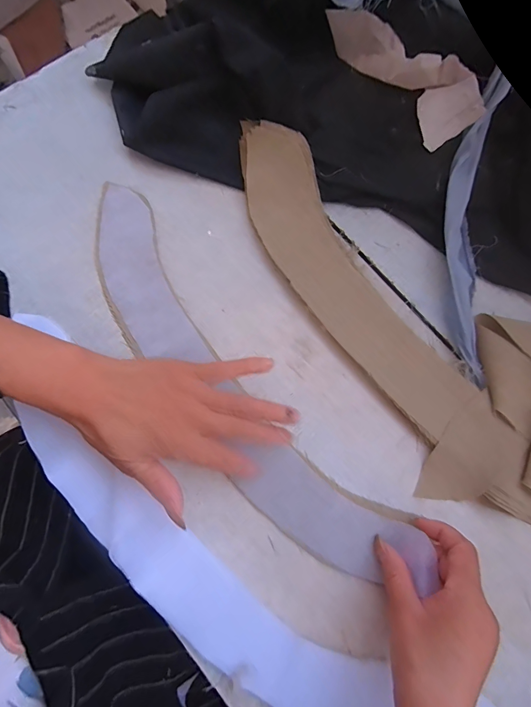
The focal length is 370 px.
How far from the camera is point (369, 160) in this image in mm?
374

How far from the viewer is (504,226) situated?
0.373 meters

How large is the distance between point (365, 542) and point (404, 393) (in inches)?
5.10

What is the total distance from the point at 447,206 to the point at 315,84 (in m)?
0.186

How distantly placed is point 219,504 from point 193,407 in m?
0.100

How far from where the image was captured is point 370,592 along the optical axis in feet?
0.987

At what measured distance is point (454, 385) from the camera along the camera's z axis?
32.8 centimetres

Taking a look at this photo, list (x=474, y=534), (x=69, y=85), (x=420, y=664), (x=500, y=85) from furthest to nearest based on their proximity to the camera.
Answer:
(x=69, y=85) > (x=500, y=85) > (x=474, y=534) > (x=420, y=664)

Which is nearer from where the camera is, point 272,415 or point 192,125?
point 272,415

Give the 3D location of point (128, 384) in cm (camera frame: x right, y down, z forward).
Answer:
(-9.8, 2.2, 26.4)

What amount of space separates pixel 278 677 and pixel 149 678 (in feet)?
0.461

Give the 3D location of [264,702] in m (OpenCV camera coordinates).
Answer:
(-0.001, 0.266, 0.284)

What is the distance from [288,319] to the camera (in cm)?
34.9

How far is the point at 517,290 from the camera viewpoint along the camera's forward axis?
367 millimetres

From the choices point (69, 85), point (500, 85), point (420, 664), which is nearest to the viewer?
point (420, 664)

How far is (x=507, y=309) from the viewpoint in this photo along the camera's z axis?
36.4 cm

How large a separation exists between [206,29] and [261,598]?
0.477 meters

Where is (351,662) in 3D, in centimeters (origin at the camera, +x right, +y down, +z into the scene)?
(6.7, 24.1, 28.9)

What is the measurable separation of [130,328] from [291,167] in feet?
0.703

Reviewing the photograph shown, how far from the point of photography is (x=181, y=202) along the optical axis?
14.68 inches

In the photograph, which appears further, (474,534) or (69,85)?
(69,85)

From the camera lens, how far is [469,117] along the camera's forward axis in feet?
1.158

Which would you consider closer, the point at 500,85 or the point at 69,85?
the point at 500,85
